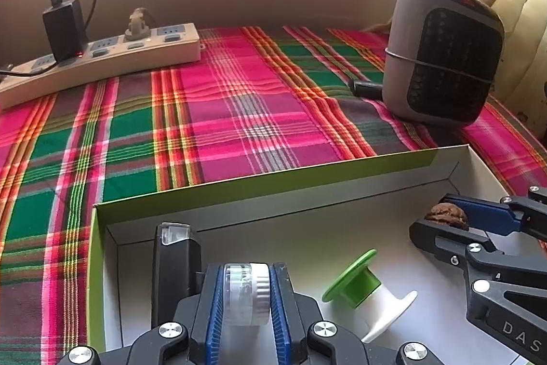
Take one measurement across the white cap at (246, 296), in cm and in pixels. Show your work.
True span ≈ 2.6 cm
Edges: (246, 263), (246, 326)
Span in pixels = 326 - 263 = 63 px
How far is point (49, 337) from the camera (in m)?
0.12
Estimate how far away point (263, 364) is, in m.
0.12
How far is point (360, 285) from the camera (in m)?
0.12
